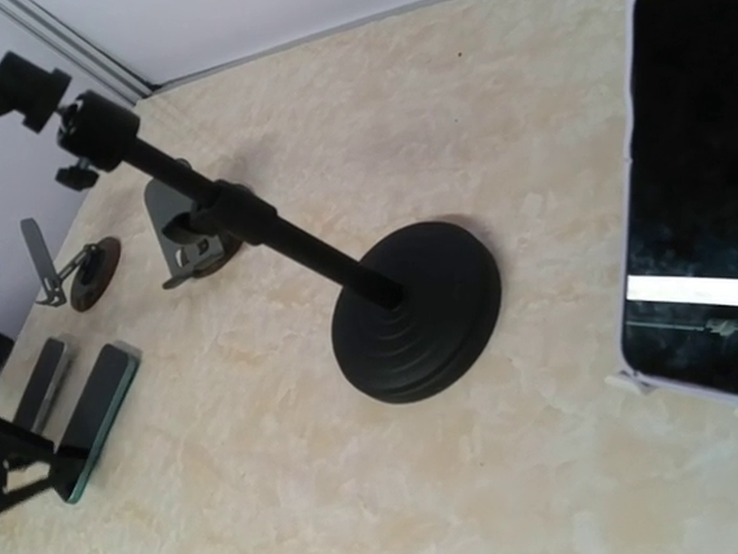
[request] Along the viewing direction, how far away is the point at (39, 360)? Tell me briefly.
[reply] In this image, the depth of the point at (39, 360) is roughly 27.6 inches.
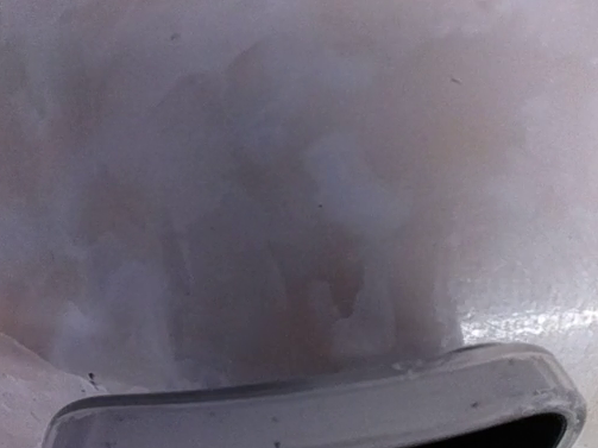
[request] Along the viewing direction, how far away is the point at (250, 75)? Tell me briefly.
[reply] In this image, the depth of the point at (250, 75) is roughly 3.3 inches.
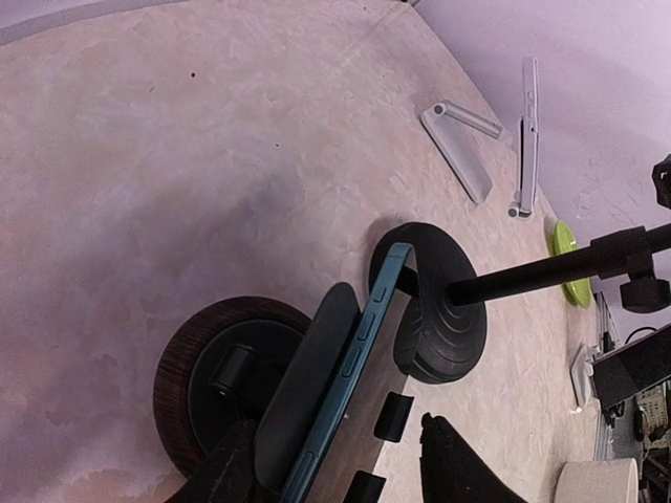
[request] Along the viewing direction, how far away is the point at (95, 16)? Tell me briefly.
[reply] In this image, the depth of the point at (95, 16) is roughly 6.3 inches.
